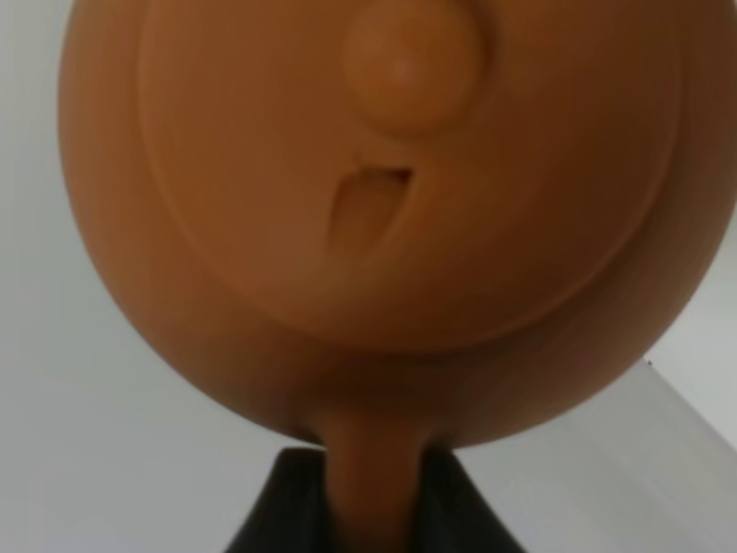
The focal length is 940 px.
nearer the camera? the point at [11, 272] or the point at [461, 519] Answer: point at [461, 519]
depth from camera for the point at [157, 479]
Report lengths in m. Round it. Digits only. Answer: 0.35
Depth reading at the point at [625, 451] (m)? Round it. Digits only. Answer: 0.34
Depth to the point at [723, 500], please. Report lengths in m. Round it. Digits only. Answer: 0.34
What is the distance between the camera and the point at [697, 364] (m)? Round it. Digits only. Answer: 0.31
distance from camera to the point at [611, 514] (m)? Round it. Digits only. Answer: 0.35
